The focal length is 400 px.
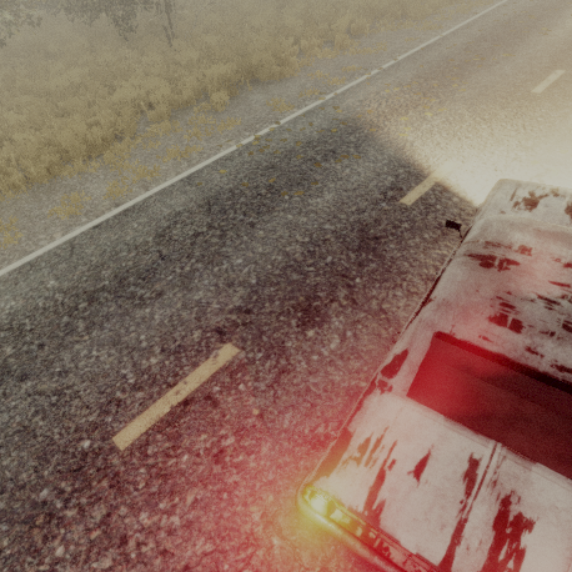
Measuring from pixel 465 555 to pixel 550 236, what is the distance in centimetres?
229

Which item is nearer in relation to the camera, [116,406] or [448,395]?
[448,395]

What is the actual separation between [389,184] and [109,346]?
4785 millimetres

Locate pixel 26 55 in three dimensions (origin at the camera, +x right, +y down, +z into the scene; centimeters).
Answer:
(-894, -788, 1341)

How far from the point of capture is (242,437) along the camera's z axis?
3.50 m

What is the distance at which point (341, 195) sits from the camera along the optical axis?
20.9 feet

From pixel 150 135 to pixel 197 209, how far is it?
12.3 ft

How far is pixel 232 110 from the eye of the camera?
9767 mm

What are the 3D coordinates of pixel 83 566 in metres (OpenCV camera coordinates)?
(-1.53, 2.12, 2.73)

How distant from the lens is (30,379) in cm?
394

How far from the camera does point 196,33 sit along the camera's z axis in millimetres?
13067

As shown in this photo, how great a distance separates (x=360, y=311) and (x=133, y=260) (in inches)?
123

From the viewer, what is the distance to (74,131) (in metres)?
8.44

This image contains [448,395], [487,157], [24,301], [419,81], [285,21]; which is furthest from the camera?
[285,21]

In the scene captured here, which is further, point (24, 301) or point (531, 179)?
point (531, 179)

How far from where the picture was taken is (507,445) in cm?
256

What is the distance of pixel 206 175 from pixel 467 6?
13.6 m

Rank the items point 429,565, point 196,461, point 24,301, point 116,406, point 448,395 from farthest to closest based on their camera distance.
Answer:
point 24,301 → point 116,406 → point 196,461 → point 448,395 → point 429,565

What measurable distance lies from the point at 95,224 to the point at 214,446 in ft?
14.5

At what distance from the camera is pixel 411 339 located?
2.85m

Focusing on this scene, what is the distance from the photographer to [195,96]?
34.3 ft

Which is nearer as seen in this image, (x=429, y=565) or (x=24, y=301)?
(x=429, y=565)

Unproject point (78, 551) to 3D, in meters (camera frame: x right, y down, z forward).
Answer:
(-1.61, 2.05, 2.79)
